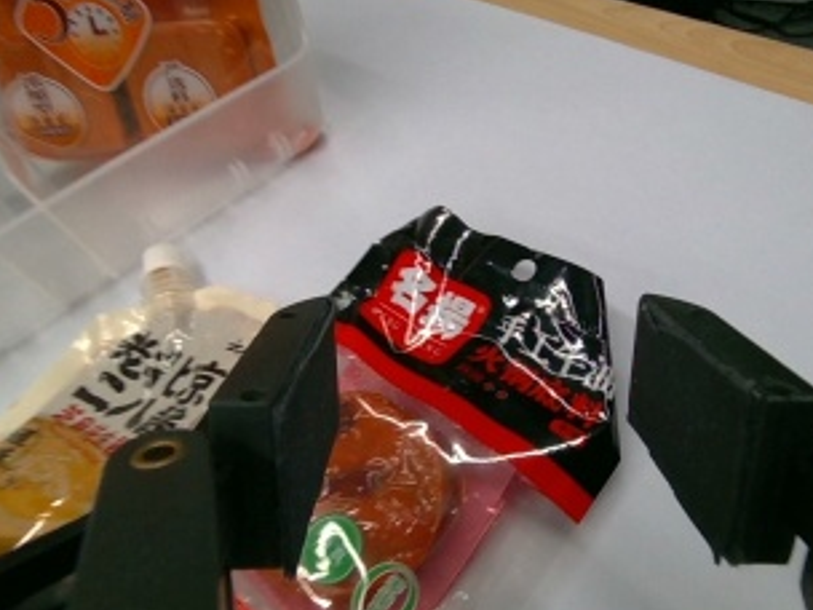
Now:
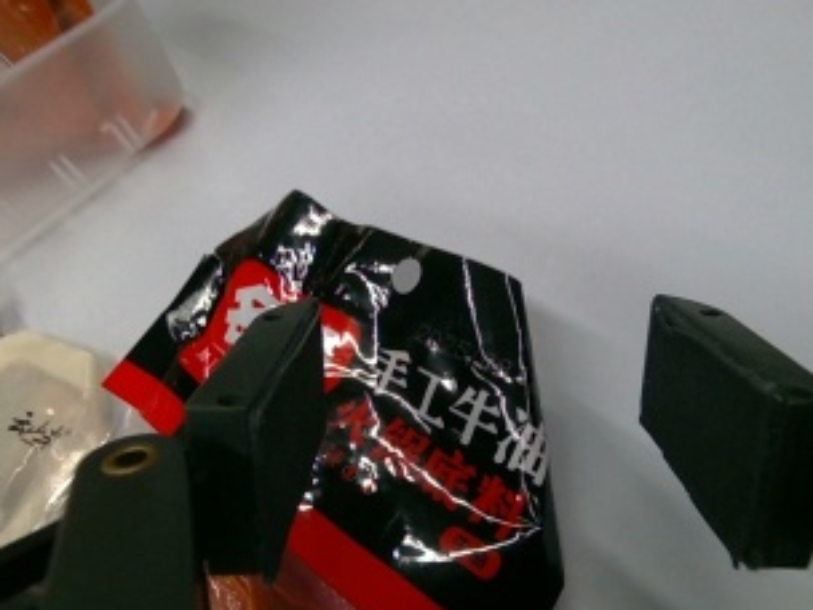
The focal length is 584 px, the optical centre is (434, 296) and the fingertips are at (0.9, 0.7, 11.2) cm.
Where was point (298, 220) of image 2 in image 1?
[442, 226]
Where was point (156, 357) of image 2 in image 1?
[342, 307]
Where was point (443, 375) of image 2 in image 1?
[549, 333]
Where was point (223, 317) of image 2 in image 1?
[389, 286]
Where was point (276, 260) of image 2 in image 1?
[428, 252]
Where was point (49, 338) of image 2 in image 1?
[240, 291]
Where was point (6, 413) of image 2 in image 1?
[220, 339]
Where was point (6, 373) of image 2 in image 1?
[212, 312]
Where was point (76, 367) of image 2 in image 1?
[267, 313]
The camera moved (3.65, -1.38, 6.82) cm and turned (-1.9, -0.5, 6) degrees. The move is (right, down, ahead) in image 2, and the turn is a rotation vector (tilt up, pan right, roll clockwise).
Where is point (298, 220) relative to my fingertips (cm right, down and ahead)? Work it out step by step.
In image 1: (442, 226)
Lens distortion: small
Without the rotation = (442, 226) rotated by (1.9, 0.5, -6) degrees = (439, 206)
Shift in x = 439 - 298 = 141 px
Pixels from centre = 439 - 434 = 5 px
Depth = (focal length * move right - pixels from centre * move ahead) / shift = (584 * 3.65 - 5 * 6.82) / 141 = (2131.6 - 34.1) / 141 = 2097.5 / 141 = 14.9 cm
Right of the camera = (x - centre x) * depth / focal length = (298 - 434) * 14.9 / 584 = -3.5 cm
Down from the camera = (y - centre y) * depth / focal length = (220 - 296) * 14.9 / 584 = -1.9 cm
Offset = (right, down, depth) - fingertips = (-3.5, -1.9, 14.9) - (0.9, 0.7, 11.2) = (-4.4, -2.6, 3.7) cm
Would closing now pinch that exact spot? no
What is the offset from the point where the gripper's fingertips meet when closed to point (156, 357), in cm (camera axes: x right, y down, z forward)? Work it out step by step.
In image 1: (342, 307)
Lens distortion: small
Without the rotation = (342, 307) rotated by (1.9, 0.5, -6) degrees = (348, 297)
Shift in x = 348 - 156 = 192 px
Pixels from centre = 348 - 434 = -86 px
Depth = (focal length * move right - pixels from centre * move ahead) / shift = (584 * 3.65 - (-86) * 6.82) / 192 = (2131.6 - (-586.52)) / 192 = 2718.12 / 192 = 14.2 cm
Right of the camera = (x - centre x) * depth / focal length = (156 - 434) * 14.2 / 584 = -6.8 cm
Down from the camera = (y - centre y) * depth / focal length = (357 - 296) * 14.2 / 584 = 1.5 cm
Offset = (right, down, depth) - fingertips = (-6.8, 1.5, 14.2) - (0.9, 0.7, 11.2) = (-7.7, 0.8, 3.0) cm
Would closing now pinch that exact spot? no
